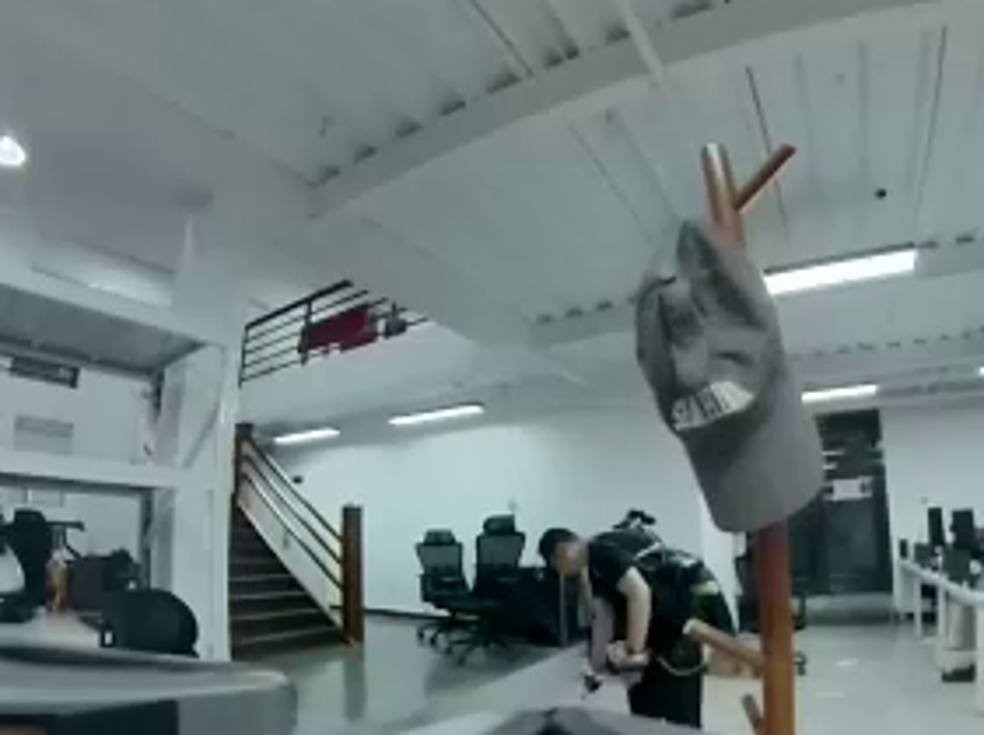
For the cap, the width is 11.5cm.
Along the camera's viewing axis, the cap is 42.2cm out.
